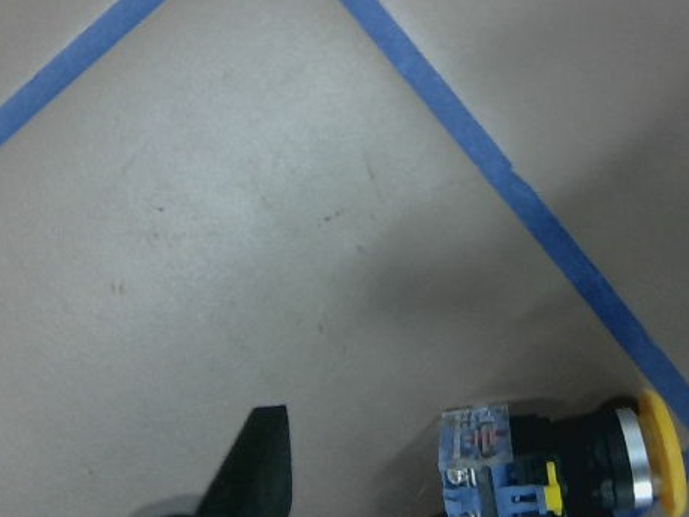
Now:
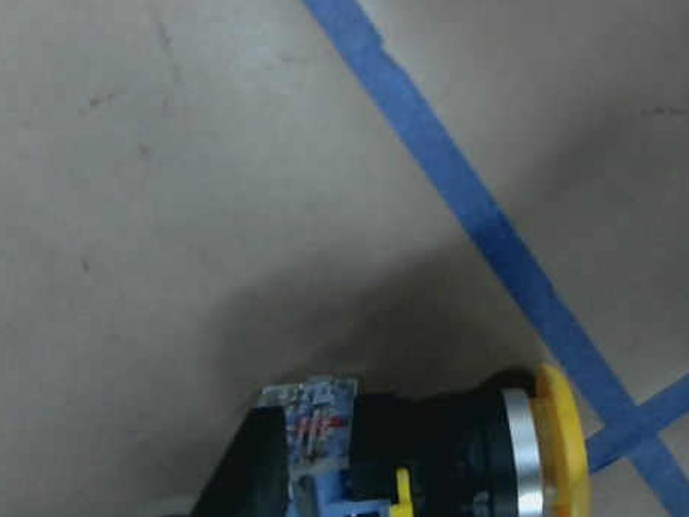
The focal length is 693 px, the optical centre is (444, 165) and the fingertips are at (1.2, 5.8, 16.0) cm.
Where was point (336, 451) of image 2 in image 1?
[502, 451]
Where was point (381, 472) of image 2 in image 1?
[535, 465]
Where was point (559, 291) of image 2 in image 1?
[651, 335]
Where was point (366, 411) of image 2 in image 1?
[518, 427]
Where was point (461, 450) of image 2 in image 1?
[589, 450]
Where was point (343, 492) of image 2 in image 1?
[509, 480]
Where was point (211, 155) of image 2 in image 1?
[403, 248]
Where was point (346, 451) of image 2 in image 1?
[510, 451]
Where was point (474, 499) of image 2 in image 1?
[602, 486]
